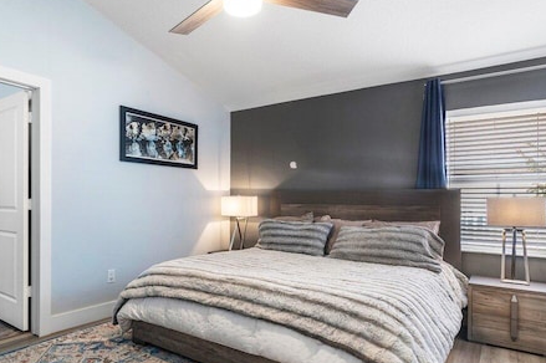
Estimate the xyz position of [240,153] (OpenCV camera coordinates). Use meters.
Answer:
(-0.45, -0.37, 4.96)

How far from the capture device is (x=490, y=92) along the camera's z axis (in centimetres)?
352

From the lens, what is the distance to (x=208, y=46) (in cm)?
375

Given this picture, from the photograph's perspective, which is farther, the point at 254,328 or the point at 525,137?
the point at 525,137

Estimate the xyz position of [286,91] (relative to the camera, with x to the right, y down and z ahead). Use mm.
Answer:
(147, -1073, 4520)

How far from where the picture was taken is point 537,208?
115 inches

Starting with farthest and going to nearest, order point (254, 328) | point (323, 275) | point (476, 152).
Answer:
point (476, 152) > point (323, 275) > point (254, 328)

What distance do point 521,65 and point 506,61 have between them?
12 centimetres

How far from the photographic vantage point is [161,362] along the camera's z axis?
240 cm

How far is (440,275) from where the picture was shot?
278cm

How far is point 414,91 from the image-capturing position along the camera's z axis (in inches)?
150

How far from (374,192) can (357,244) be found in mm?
924

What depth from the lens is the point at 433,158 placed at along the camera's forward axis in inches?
142

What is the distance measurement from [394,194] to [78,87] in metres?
3.19

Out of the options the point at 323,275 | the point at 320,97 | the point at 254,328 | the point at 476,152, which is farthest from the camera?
the point at 320,97

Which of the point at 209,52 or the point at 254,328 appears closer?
the point at 254,328

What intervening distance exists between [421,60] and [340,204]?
1.58m

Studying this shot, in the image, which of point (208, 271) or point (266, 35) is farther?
point (266, 35)

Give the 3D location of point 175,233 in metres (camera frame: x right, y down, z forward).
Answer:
(-1.15, 0.61, 4.20)

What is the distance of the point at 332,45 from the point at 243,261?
2.15 m

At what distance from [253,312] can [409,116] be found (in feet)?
8.87

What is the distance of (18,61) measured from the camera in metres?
2.84

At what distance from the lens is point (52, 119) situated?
305cm
